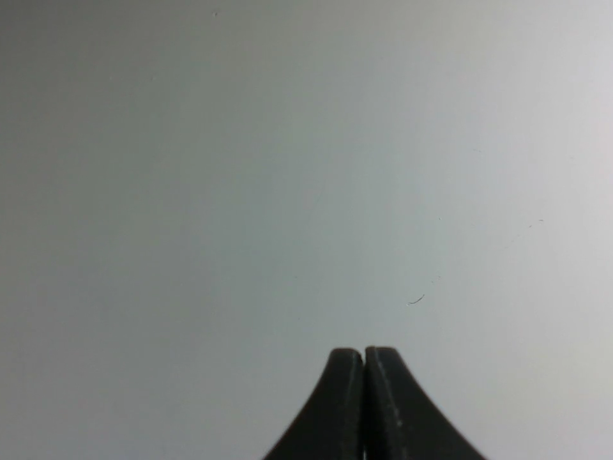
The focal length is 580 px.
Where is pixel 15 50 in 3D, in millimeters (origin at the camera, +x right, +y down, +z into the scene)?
(-188, -116, 392)

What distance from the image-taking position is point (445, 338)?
353 mm

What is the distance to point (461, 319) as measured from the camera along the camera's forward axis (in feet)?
1.165

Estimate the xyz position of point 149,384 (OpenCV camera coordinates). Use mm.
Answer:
(-93, 91, 349)

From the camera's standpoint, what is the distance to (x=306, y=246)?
1.190 ft

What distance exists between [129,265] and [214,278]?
0.171ft

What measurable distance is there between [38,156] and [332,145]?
18.2cm

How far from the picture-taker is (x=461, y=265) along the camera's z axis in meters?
0.361

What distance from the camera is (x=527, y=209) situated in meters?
0.366

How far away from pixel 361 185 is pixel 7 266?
8.65 inches

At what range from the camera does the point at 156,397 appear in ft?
1.140

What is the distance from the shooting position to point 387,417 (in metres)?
0.086

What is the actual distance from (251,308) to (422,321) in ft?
0.346

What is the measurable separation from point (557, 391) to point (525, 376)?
0.021 metres

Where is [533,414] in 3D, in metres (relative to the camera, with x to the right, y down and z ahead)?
(0.139, 0.113, 0.345)

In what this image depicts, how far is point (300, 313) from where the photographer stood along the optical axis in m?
0.356

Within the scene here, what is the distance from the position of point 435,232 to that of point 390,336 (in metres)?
0.072

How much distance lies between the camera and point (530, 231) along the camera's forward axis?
36.4 centimetres
